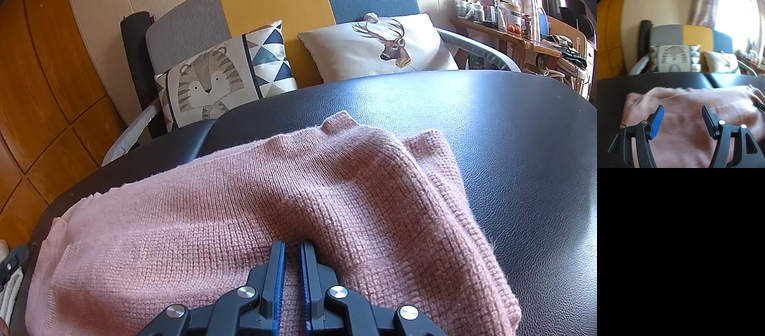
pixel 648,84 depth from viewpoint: 316mm
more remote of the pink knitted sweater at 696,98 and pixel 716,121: The pink knitted sweater at 696,98
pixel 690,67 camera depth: 777mm
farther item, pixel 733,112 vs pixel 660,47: Pixel 660,47
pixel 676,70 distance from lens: 765mm
